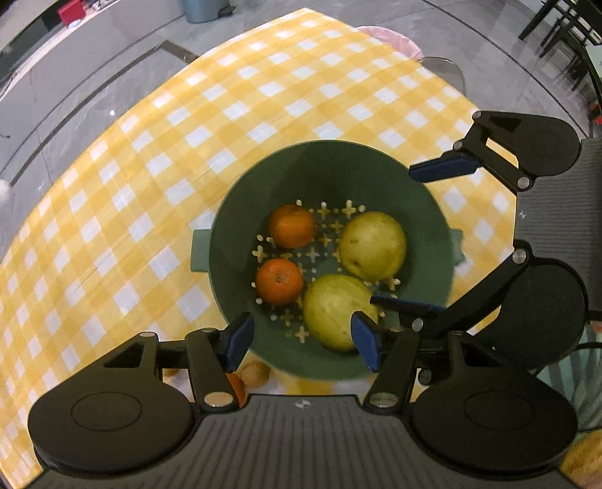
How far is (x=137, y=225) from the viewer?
0.288m

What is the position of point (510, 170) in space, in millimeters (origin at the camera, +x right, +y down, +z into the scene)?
(109, -42, 113)

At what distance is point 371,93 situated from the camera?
0.354m

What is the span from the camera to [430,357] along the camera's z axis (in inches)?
3.60

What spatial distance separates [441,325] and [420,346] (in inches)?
1.27

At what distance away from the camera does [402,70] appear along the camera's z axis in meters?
0.374

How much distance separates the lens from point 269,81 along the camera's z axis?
13.90 inches

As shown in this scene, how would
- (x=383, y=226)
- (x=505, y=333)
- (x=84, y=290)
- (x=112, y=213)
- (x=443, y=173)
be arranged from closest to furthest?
(x=505, y=333), (x=443, y=173), (x=383, y=226), (x=84, y=290), (x=112, y=213)

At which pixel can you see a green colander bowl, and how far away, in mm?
(233, 222), 230 mm

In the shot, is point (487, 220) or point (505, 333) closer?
point (505, 333)

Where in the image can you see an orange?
[237,388]

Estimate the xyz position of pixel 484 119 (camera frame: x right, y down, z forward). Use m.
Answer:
(0.114, -0.082, 0.135)

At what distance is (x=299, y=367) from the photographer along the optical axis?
7.64 inches

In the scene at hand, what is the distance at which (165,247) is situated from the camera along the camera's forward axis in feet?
0.927

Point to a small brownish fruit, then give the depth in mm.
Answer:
(255, 373), 233 mm

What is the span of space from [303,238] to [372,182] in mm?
86

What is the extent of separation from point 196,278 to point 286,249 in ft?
0.321

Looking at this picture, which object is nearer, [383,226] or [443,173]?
[443,173]

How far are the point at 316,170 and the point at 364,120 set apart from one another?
14.2cm

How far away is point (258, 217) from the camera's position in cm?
25.9
